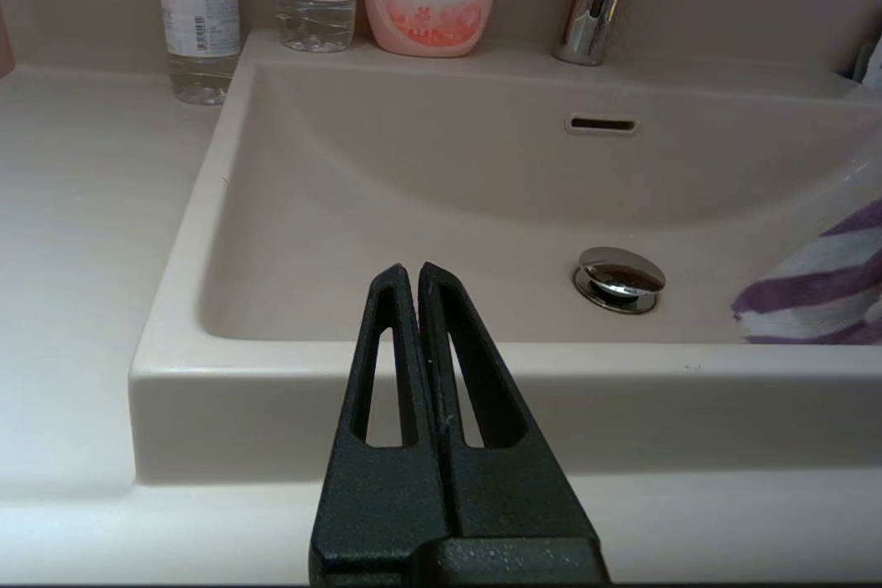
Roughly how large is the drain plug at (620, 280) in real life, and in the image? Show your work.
Actual span ~ 5.8 cm
Endpoints: (579, 267), (658, 293)
Span in the image = sqrt((658 - 579)**2 + (293 - 267)**2) = 83 px
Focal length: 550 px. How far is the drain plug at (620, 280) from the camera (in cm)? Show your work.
Distance from the camera = focal length * actual span / span in the image = 550 * 5.8 / 83 = 38.4 cm
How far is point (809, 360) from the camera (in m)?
0.191
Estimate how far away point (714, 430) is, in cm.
19.8
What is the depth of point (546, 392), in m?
0.176
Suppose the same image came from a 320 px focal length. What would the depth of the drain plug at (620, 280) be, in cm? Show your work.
Distance from the camera = focal length * actual span / span in the image = 320 * 5.8 / 83 = 22.4 cm
